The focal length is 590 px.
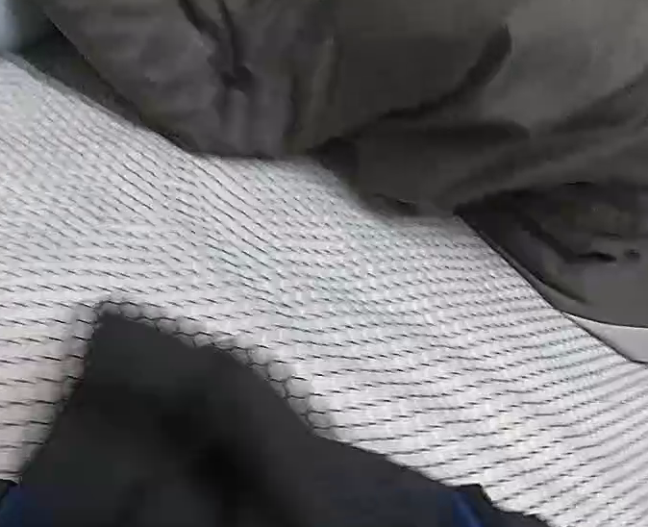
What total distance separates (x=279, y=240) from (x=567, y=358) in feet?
0.666

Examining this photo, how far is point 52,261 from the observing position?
0.256 m

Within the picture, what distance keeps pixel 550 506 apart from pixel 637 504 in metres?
0.082

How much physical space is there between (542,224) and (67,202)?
27.0 centimetres

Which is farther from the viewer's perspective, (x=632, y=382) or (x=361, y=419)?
(x=632, y=382)

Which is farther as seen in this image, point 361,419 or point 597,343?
point 597,343

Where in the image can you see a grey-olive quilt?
(445, 11)

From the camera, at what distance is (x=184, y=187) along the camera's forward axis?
1.075 feet

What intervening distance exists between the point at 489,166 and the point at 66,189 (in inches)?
8.77

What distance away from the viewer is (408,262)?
361 millimetres

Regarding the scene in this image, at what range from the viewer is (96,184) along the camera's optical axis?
0.303 metres

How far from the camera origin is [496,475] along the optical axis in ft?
0.896

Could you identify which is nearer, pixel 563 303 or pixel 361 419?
pixel 361 419

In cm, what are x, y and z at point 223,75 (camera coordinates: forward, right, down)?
(32.1, -5.4, -10.7)

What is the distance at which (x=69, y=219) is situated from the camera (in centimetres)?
27.8

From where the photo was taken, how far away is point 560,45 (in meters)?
0.265

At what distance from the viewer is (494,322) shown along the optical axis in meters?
0.356

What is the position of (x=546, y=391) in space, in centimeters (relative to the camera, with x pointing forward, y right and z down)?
(33.4, 13.6, 7.3)
